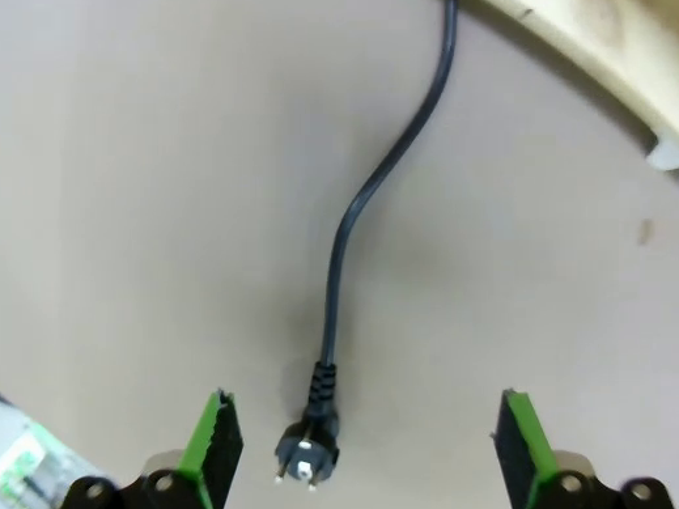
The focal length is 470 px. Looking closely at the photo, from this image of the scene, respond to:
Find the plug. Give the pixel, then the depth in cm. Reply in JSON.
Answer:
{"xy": [305, 446], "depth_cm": 25.0}

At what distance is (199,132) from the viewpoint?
0.252 metres

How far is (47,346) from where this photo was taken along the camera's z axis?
0.291 meters

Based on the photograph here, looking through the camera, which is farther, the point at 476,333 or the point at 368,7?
the point at 476,333

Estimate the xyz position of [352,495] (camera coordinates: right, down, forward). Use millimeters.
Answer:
(8, 163, 293)

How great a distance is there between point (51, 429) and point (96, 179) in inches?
7.93

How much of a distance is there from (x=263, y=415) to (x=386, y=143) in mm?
180

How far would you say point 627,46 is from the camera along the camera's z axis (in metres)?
0.160

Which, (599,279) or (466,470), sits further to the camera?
(466,470)

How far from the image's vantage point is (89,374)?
0.292 metres

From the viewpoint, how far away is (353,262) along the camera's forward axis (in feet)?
0.852

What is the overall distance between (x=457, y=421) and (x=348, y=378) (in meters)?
0.074

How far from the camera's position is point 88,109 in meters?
0.255

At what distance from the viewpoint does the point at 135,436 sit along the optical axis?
0.299 m

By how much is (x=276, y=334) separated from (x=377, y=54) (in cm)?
16.6

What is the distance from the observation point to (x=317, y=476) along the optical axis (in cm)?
25.3

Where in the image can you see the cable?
[335, 275]

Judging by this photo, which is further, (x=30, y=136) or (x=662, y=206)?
(x=30, y=136)

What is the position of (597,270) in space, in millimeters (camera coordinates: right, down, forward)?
(149, 8, 248)
